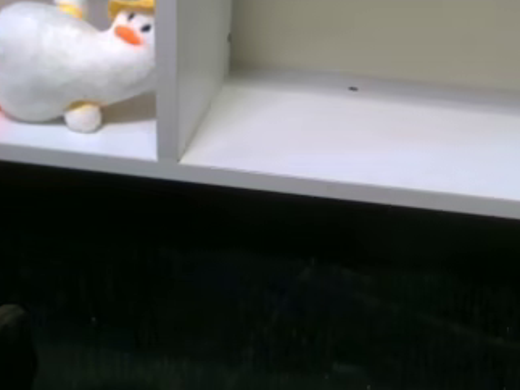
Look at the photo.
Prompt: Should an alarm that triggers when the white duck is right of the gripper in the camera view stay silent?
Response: yes

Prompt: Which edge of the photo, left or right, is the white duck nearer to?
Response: left

